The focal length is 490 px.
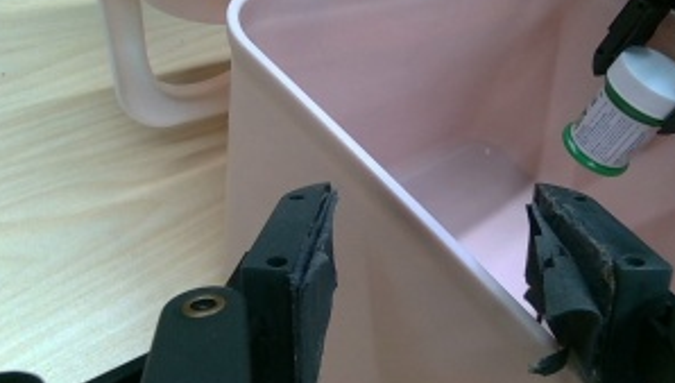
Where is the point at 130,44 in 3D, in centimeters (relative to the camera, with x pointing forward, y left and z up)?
(23.5, 9.4, 6.7)

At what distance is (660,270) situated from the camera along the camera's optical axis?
2.56 inches

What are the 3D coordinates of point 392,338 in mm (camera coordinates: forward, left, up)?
(118, -14, -36)

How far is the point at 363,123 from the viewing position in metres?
0.239

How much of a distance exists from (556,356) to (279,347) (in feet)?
0.142

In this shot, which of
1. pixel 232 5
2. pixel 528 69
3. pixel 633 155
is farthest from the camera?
pixel 528 69

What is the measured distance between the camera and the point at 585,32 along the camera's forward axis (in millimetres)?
257

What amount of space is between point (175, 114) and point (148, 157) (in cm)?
2.8

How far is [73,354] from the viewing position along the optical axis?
0.619 feet

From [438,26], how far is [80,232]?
183mm

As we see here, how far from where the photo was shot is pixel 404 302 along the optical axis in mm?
104

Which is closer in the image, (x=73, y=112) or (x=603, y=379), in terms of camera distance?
(x=603, y=379)

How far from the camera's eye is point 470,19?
0.233 meters

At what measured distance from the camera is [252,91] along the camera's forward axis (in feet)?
0.425

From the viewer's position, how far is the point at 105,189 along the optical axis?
0.241 meters

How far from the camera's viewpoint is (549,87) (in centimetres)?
28.6

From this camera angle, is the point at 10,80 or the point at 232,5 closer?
the point at 232,5

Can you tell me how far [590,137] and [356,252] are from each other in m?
0.178

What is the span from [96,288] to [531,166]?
255mm

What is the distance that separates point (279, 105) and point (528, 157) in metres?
0.241

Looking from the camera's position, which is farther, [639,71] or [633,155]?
[633,155]

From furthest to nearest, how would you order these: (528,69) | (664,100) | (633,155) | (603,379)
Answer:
1. (528,69)
2. (633,155)
3. (664,100)
4. (603,379)

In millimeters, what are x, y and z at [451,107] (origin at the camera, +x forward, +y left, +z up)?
(280, -67, 49)
